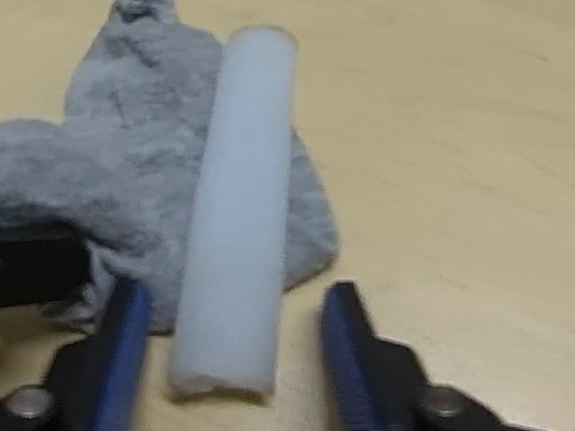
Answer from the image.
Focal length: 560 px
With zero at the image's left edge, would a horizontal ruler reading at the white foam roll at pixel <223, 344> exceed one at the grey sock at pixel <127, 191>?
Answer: yes
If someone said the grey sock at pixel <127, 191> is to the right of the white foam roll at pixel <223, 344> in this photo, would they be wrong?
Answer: yes
